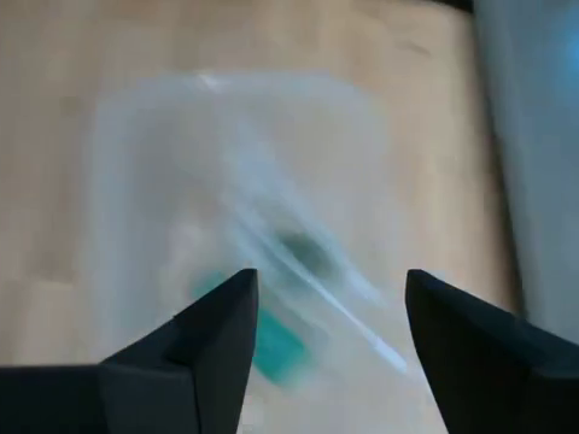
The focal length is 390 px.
[INFO] farther one between point 162,226 and point 451,80: Point 451,80
[INFO] point 162,226 distance from point 438,226: 29.1 centimetres
[INFO] nearer to lens (point 337,204 / point 555,150): Point 337,204
[INFO] point 451,80–point 337,204 distance: 23.6 centimetres
[INFO] 3D dist point 164,316 to point 555,150: 50.2 centimetres
[INFO] more distant: point 164,316 or point 438,226: Point 438,226
[INFO] point 210,138 camera depth: 40.5 centimetres
